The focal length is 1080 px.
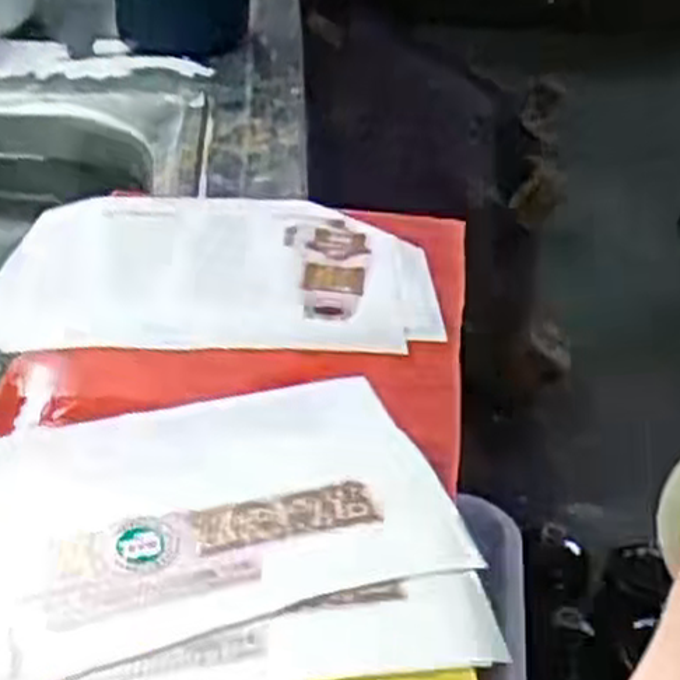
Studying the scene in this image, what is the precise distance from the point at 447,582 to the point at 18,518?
170 mm

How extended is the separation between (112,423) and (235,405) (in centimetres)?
5.7

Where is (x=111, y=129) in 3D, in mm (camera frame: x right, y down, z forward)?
(-171, -157, 796)

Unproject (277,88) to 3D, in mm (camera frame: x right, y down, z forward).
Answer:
(-48, -193, 829)

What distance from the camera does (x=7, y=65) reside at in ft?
2.85

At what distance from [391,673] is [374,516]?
0.247 ft

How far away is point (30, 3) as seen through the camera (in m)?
0.91

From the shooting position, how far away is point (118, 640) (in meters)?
0.38

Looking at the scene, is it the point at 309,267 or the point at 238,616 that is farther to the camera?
the point at 309,267

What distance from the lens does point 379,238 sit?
2.070 feet

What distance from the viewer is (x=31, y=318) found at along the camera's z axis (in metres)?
0.55

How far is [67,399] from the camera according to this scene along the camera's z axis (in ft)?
1.61

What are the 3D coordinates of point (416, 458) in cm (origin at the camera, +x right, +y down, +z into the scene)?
(3.3, 5.1, 47.6)

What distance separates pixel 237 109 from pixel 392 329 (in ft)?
1.04

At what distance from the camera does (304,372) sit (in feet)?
1.73

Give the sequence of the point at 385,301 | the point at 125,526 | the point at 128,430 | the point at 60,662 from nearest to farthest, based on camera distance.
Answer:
the point at 60,662 < the point at 125,526 < the point at 128,430 < the point at 385,301

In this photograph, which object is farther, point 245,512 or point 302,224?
point 302,224

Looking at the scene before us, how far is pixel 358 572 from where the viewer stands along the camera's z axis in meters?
0.41

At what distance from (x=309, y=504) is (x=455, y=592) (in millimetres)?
68

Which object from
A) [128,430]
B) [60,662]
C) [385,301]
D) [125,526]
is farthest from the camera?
[385,301]

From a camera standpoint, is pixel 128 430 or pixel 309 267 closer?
pixel 128 430

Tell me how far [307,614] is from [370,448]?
10.5cm

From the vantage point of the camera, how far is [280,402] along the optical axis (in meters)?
0.50
